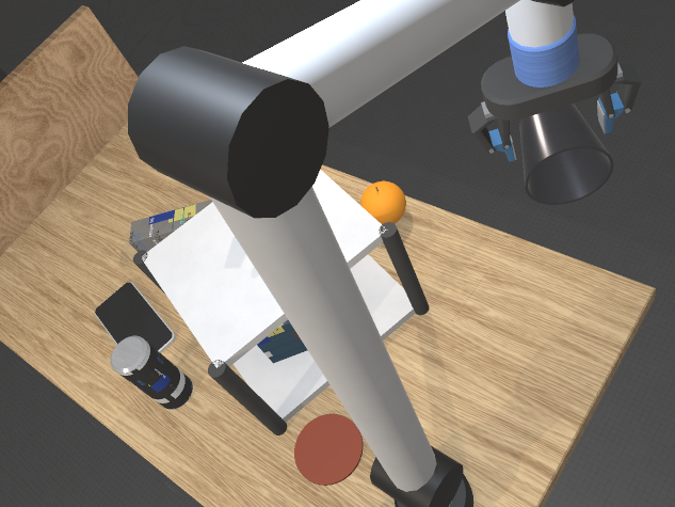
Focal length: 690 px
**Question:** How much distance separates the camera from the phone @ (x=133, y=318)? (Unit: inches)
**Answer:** Roughly 43.1 inches from the viewpoint.

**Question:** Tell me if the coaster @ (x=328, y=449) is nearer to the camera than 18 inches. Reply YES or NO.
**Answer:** NO

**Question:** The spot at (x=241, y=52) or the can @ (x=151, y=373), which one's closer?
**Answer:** Closer: the can @ (x=151, y=373)

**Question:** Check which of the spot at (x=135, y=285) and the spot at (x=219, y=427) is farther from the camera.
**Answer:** The spot at (x=135, y=285) is further.

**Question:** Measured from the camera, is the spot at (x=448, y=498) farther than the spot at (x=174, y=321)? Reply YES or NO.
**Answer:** NO

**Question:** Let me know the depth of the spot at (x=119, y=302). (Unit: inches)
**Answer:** It's about 44.2 inches away.

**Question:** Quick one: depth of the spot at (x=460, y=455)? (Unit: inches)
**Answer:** The depth is 32.5 inches.

